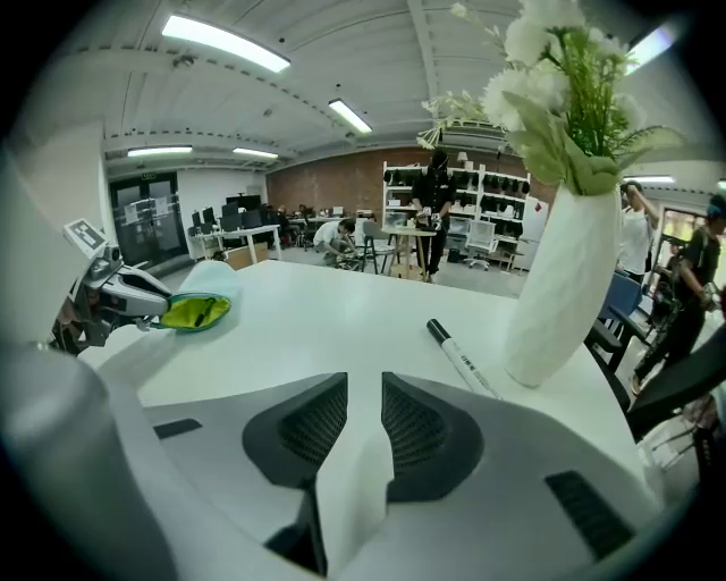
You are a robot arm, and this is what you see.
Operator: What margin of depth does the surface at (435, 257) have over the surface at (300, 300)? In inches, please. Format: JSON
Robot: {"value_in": 69.1}
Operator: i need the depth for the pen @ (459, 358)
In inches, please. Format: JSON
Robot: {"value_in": 6.3}
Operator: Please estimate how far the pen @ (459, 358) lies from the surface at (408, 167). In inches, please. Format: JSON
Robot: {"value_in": 158.0}
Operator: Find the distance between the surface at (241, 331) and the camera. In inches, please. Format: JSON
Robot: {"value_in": 8.3}
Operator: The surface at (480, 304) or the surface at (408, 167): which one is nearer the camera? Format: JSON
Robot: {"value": "surface at (480, 304)"}
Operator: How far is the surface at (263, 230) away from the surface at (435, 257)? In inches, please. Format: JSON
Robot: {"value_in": 99.3}
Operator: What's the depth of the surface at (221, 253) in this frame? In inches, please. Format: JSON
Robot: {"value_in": 92.2}
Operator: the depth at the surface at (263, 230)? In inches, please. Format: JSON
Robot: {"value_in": 93.1}
